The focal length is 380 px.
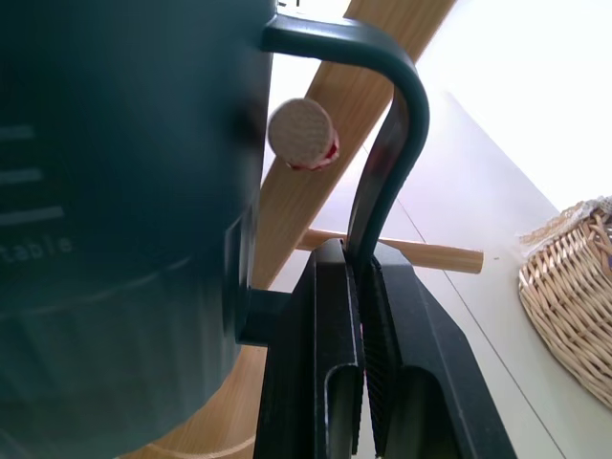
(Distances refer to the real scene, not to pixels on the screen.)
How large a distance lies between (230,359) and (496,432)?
68 mm

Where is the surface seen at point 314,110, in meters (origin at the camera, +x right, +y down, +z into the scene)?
(0.003, -0.031, 0.097)

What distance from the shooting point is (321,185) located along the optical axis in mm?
121

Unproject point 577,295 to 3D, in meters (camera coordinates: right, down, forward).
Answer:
(0.223, 0.054, 0.301)

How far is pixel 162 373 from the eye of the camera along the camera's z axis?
7.9 cm

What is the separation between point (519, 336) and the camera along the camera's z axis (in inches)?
13.21

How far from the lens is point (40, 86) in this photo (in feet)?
0.163

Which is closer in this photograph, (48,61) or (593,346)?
(48,61)

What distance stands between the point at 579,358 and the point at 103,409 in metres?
0.356

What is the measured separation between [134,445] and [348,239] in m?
0.072

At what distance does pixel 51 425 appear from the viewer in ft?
0.241

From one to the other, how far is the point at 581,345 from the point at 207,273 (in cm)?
34.4

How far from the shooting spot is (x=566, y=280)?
31.2 centimetres

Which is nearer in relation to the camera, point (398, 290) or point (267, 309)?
point (398, 290)

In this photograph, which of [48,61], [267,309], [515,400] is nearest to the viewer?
[48,61]

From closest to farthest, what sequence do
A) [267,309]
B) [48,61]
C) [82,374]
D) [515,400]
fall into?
[48,61]
[82,374]
[267,309]
[515,400]

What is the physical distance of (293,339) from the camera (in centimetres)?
6.4

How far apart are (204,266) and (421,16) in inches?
3.18

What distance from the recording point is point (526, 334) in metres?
0.340

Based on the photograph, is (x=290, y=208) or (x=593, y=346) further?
(x=593, y=346)

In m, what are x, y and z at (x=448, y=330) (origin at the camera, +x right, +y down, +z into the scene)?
(0.025, 0.017, 0.065)

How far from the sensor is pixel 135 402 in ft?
0.263

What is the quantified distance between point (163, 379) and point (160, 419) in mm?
16
